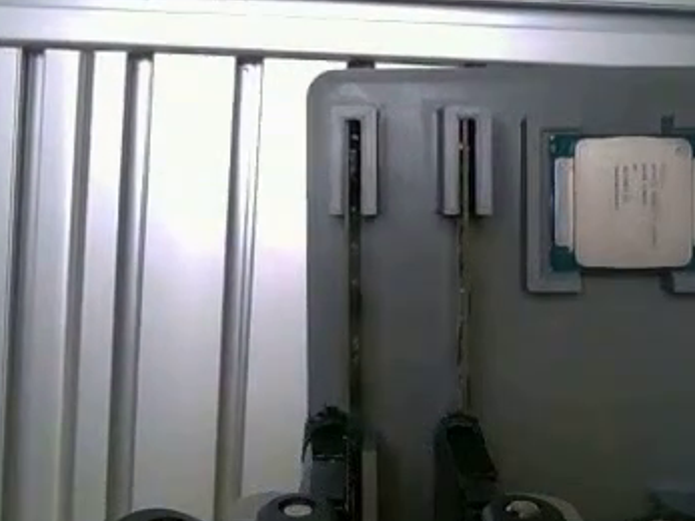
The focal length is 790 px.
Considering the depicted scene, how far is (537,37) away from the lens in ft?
0.89

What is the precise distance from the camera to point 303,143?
10.83 inches

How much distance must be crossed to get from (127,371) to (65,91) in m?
0.10

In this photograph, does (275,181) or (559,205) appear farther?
(275,181)

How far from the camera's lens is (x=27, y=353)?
0.933 feet

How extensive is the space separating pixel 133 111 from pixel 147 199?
32 mm

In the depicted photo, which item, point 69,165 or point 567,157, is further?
point 69,165

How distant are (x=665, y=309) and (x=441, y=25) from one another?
124mm

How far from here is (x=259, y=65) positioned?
0.28m

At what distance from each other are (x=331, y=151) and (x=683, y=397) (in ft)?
0.48

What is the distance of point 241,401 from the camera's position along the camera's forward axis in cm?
28.5

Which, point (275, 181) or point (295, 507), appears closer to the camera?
point (295, 507)

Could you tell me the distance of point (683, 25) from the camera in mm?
273

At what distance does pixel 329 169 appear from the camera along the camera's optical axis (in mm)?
268

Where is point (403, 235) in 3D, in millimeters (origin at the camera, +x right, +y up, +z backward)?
(19, 9, -269)

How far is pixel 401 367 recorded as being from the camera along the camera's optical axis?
272 mm

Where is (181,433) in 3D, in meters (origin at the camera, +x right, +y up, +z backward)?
(-0.060, -0.062, -0.285)
